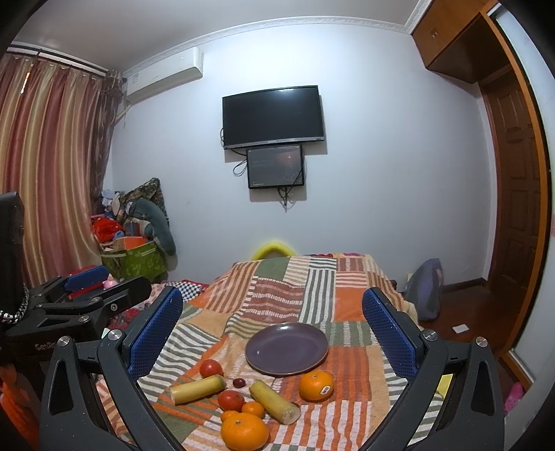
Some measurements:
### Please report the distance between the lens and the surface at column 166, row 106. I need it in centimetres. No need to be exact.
Estimated at 155 centimetres.

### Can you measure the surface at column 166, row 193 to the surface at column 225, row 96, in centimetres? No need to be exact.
Straight line: 95 centimetres.

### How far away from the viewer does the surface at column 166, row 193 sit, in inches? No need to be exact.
Its depth is about 66 inches.

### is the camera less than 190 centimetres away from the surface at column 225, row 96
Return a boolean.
true

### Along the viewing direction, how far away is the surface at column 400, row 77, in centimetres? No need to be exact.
119 centimetres, roughly.

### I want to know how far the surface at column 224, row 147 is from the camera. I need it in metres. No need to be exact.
Its depth is about 1.47 metres.

